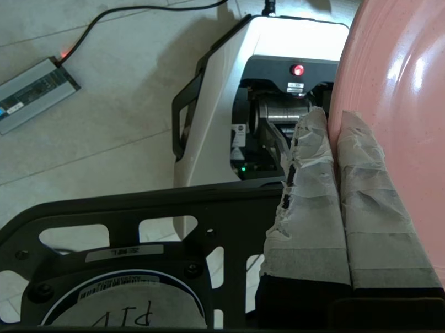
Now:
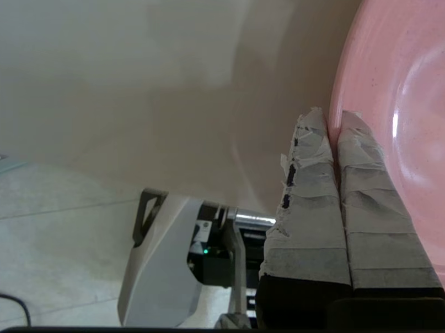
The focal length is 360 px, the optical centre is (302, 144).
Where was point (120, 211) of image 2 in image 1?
[151, 146]
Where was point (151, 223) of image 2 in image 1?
[188, 136]
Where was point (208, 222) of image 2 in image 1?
[242, 125]
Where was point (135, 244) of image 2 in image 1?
[177, 158]
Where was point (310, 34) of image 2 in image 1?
out of view
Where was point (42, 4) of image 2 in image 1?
out of view
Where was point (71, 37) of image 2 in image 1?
out of view
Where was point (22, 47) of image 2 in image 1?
out of view
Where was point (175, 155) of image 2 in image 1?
out of view
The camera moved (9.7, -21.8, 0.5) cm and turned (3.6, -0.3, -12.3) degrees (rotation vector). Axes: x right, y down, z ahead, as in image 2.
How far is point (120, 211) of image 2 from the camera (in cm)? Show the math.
Match in image 1: (151, 146)
Lens distortion: small
Corrected for the turn = (151, 146) rotated by (-3.6, 0.3, 12.3) degrees = (154, 136)
Disparity in y = 136 - 211 = -75 px
Pixels from centre = 136 - 144 = -8 px
Depth = (focal length * move down - pixels from centre * move ahead) / disparity = (360 * (-21.8) - (-8) * 0.5) / (-75) = (-7848 - (-4)) / (-75) = -7844 / (-75) = 104.6 cm
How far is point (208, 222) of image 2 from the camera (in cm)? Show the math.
Match in image 1: (242, 125)
Lens distortion: small
Corrected for the turn = (242, 125) rotated by (-3.6, 0.3, 12.3) degrees = (247, 135)
Disparity in y = 135 - 222 = -87 px
Pixels from centre = 135 - 144 = -9 px
Depth = (focal length * move down - pixels from centre * move ahead) / disparity = (360 * (-21.8) - (-9) * 0.5) / (-87) = (-7848 - (-4.5)) / (-87) = -7843.5 / (-87) = 90.2 cm
